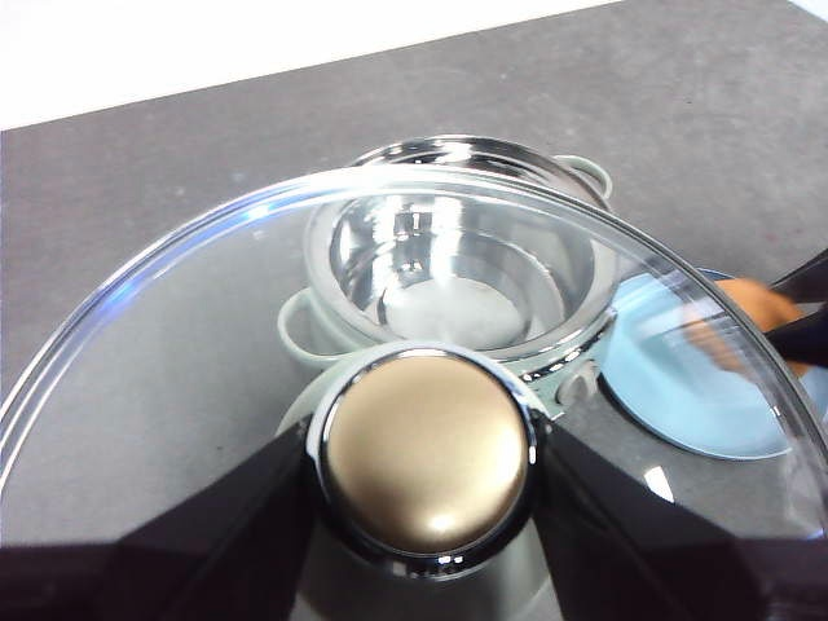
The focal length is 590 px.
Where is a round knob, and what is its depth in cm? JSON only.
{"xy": [427, 449], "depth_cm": 10.3}
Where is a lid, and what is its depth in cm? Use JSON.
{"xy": [171, 375], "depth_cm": 51.5}
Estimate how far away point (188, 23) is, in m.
0.726
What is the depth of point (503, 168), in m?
0.502
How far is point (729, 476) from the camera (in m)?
0.461
